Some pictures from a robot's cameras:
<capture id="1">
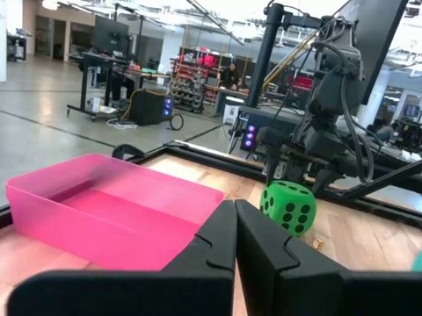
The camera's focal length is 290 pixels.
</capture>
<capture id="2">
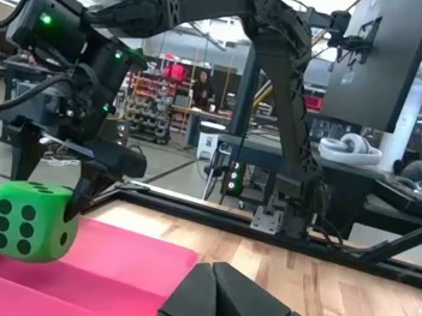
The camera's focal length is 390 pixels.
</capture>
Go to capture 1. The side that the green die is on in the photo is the right.
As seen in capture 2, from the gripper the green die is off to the left.
